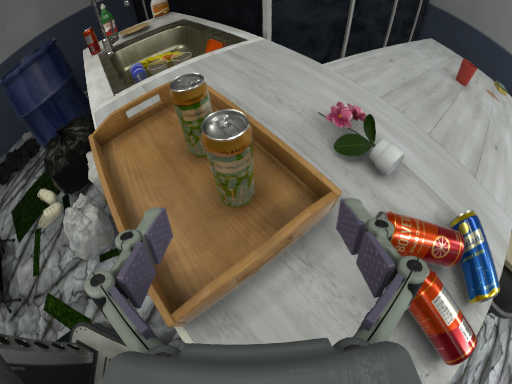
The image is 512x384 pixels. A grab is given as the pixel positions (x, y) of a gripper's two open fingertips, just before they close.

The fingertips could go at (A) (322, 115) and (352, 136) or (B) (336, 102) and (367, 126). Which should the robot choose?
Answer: A

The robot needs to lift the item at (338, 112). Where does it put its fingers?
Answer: [[320, 119], [355, 130]]

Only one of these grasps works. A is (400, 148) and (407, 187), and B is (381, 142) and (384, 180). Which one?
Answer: B

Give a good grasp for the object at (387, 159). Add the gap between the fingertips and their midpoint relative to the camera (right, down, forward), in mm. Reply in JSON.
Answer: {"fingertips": [[370, 142], [396, 180]], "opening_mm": 84, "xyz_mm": [216, -54, 347]}

